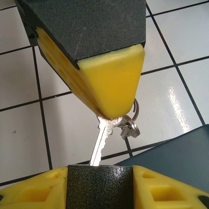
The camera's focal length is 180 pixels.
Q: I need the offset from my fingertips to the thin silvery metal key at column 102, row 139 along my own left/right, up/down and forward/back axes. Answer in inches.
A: Right: 0.1 inches / up: 0.6 inches / forward: 0.5 inches
